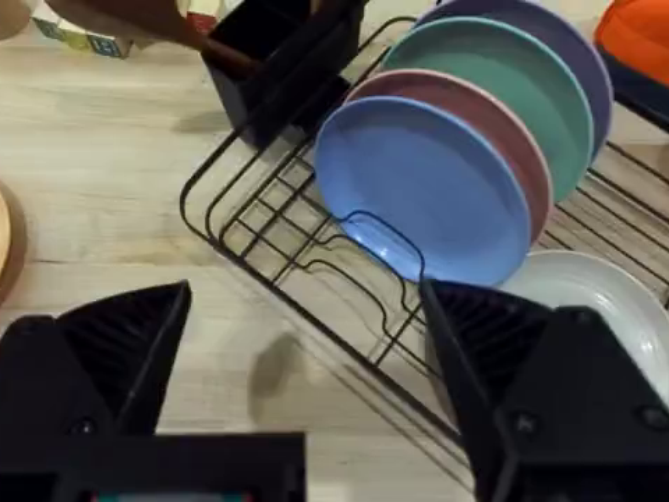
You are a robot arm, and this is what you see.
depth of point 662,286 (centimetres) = 47.4
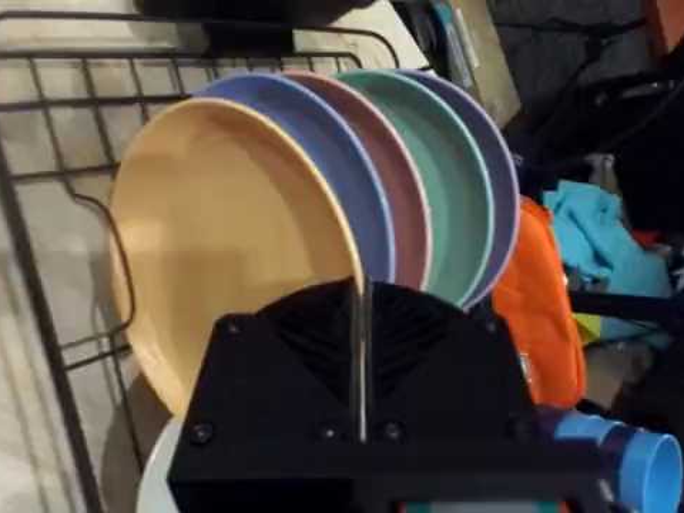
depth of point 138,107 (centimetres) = 34.0
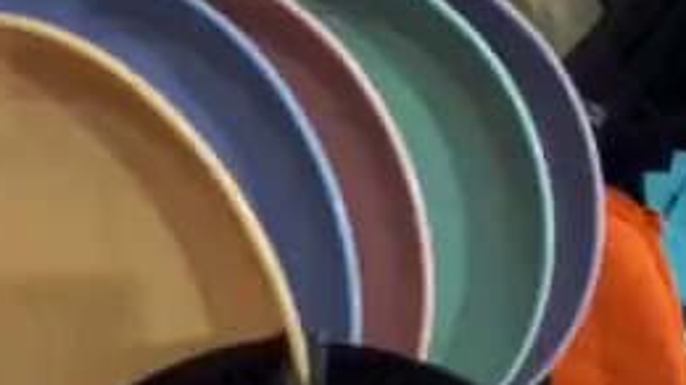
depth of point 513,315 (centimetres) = 30.5
